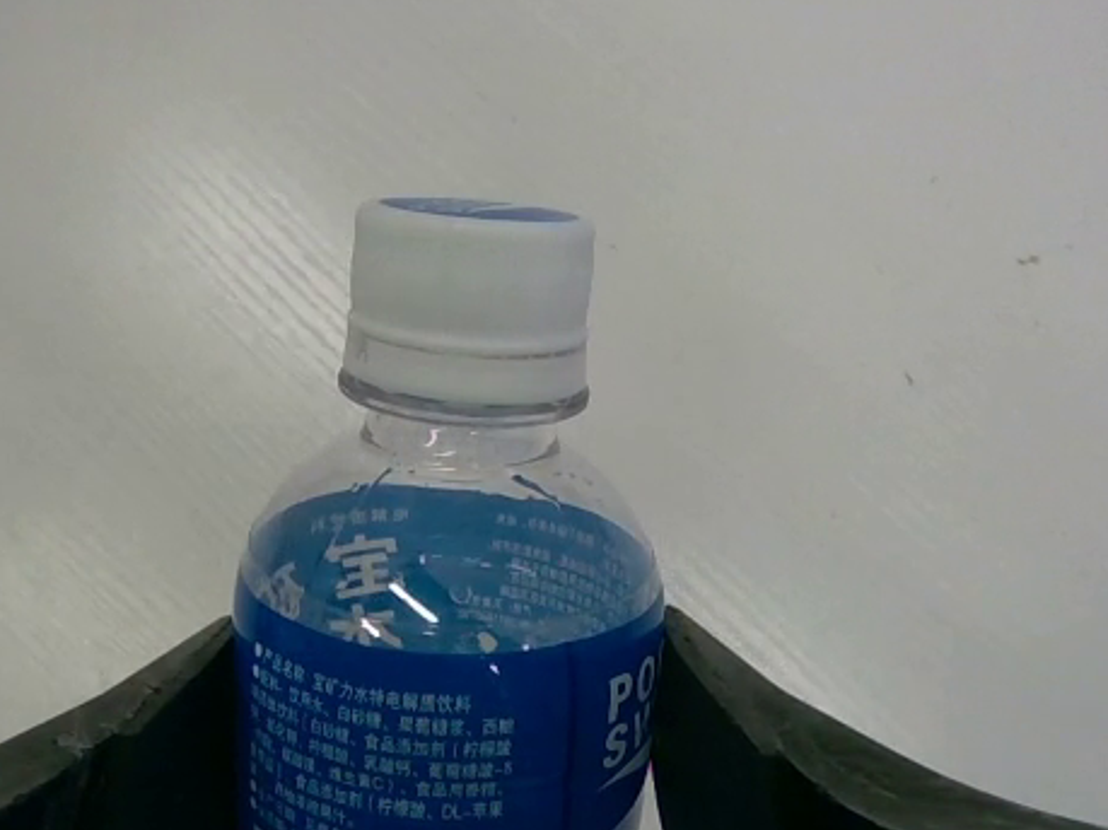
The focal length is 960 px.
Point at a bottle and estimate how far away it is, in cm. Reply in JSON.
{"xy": [450, 597], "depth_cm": 11.0}
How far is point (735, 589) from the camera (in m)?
0.272
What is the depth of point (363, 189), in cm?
28.2
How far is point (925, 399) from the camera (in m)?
0.275
